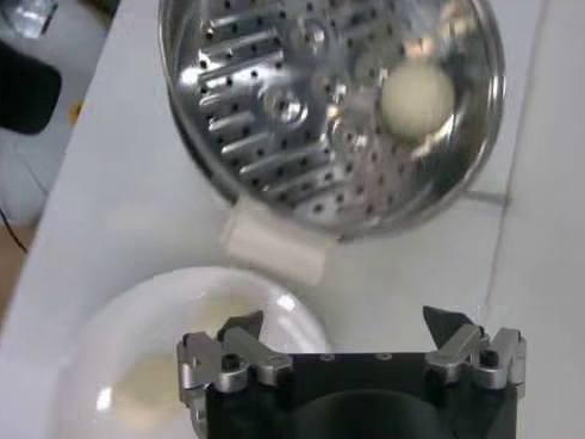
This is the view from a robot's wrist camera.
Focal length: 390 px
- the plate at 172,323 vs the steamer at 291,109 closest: steamer
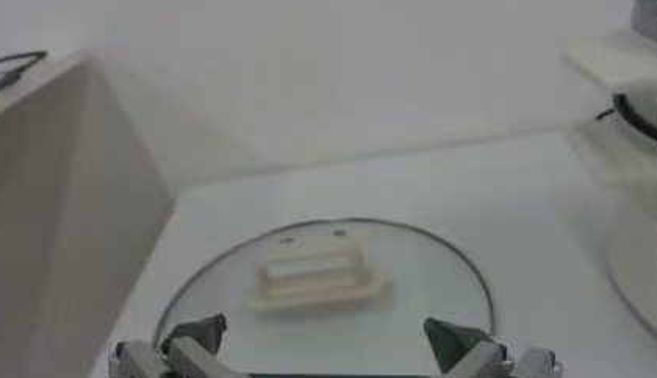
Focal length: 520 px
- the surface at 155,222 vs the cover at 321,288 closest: cover at 321,288
